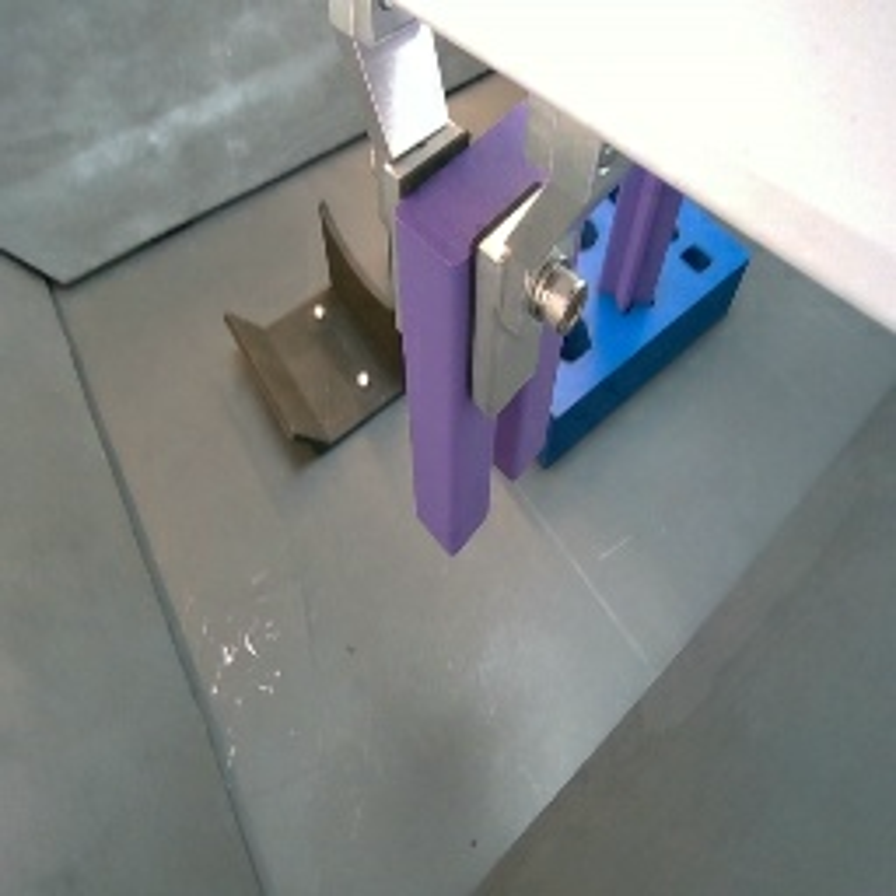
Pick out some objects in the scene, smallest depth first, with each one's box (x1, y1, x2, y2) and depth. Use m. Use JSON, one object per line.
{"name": "blue block with holes", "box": [539, 200, 749, 466], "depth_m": 0.470}
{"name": "black curved bracket", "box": [224, 203, 406, 448], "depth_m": 0.471}

